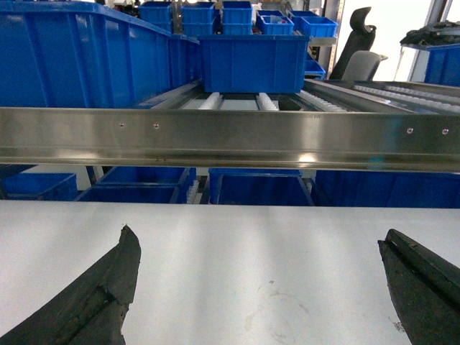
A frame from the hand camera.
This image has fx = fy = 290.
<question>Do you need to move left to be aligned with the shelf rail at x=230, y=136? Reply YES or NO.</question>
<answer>YES</answer>
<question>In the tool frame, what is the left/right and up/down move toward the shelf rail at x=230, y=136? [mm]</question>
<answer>The gripper should go 17 millimetres left and 116 millimetres down.</answer>
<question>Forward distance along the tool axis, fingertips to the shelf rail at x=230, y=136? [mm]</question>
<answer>The shelf rail at x=230, y=136 is 379 millimetres ahead.</answer>
